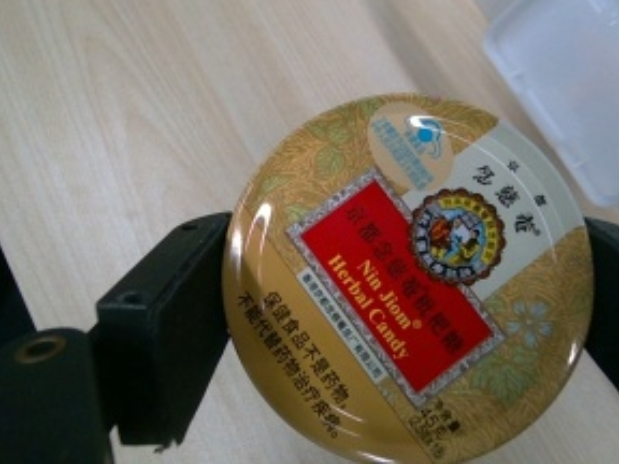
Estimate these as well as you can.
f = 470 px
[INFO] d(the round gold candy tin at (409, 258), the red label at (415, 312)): 8mm
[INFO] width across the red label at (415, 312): 12mm
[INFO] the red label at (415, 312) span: 30mm
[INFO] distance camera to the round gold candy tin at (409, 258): 74mm
